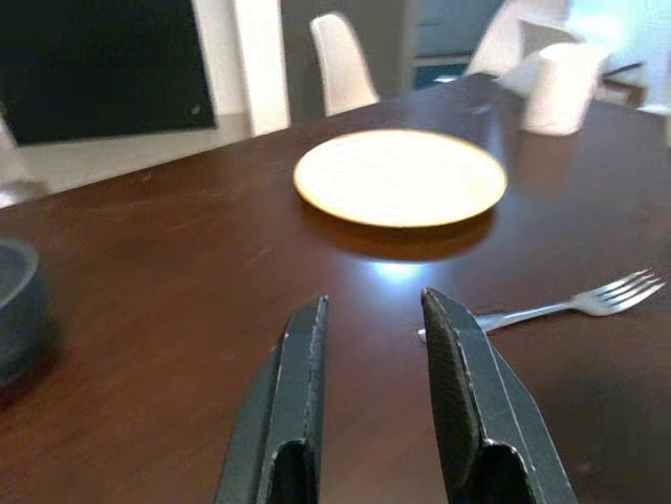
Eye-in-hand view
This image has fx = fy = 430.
Input: Give an estimate of the distance between the fork at (569, 303) and point (474, 297).
[A] 3.5 cm [B] 2.0 cm [C] 6.1 cm [D] 1.2 cm
Output: C
Input: how far away is the fork at (569, 303) from the camera in this shot
[A] 53.6 cm [B] 27.9 cm
Output: B
Input: Given point (600, 315) and point (306, 201), return the one closer to the camera.
[A] point (306, 201) [B] point (600, 315)
Output: B
Input: Between point (474, 297) and point (468, 204), how much farther out is the latter?
[A] 14.9 cm [B] 9.0 cm
Output: B
Input: how far apart point (170, 483) and point (176, 289)
[A] 14.9 cm [B] 7.2 cm
Output: A
Input: what depth is point (87, 366) at
[A] 25.0 cm [B] 16.5 cm [C] 37.8 cm
Output: A
Input: How much distance separates the camera from point (170, 483)?
[A] 9.8 cm [B] 19.2 cm
Output: B
Input: Checking: how far is point (176, 289) from my camera right now?
[A] 127.1 cm [B] 63.0 cm [C] 31.2 cm
Output: C
